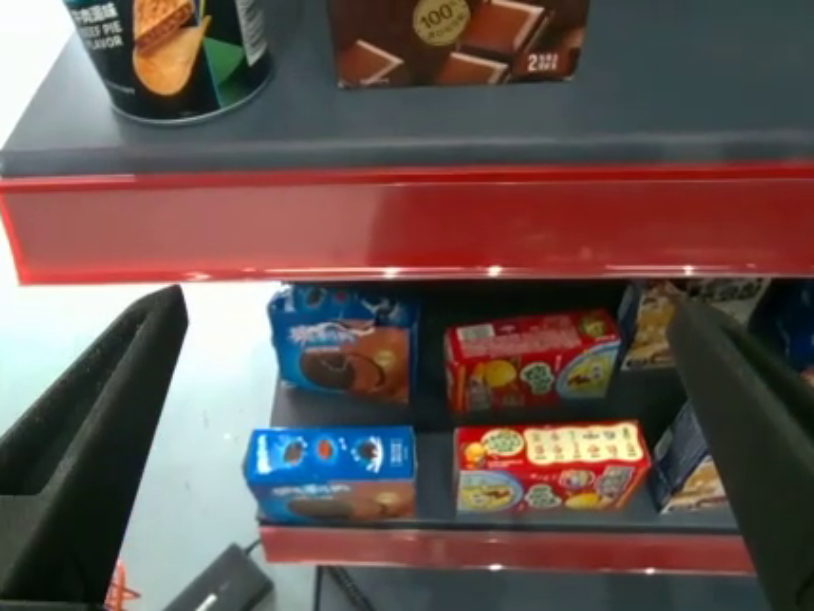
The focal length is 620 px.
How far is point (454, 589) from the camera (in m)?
0.92
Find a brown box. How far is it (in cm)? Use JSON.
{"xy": [405, 40], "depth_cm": 21.6}
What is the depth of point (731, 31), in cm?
23.6
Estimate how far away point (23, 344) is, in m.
1.38
